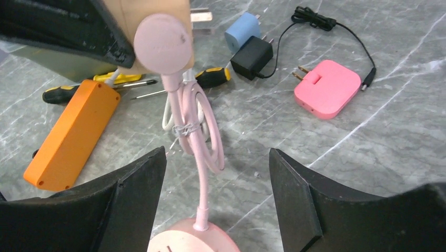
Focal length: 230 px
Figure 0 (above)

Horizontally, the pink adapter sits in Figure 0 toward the right.
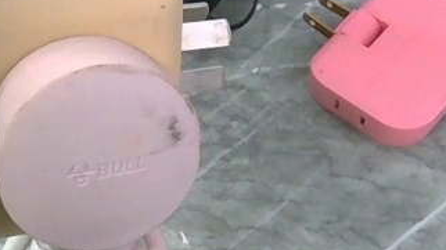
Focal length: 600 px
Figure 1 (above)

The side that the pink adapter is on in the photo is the right.
